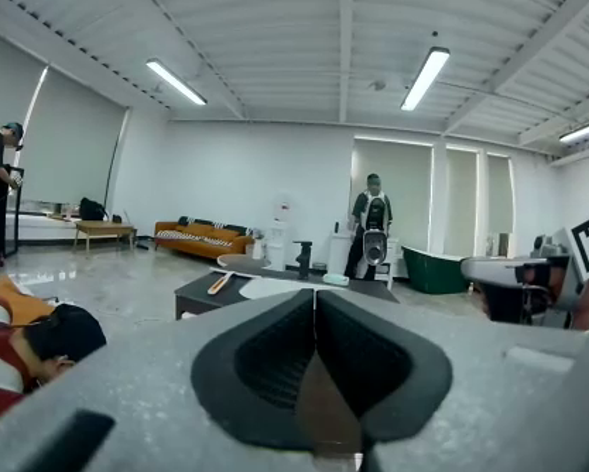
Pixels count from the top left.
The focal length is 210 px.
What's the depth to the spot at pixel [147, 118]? 3.54 m
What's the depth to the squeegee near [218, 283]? 0.84 m
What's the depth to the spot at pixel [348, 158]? 3.52 m
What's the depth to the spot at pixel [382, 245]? 2.66 m
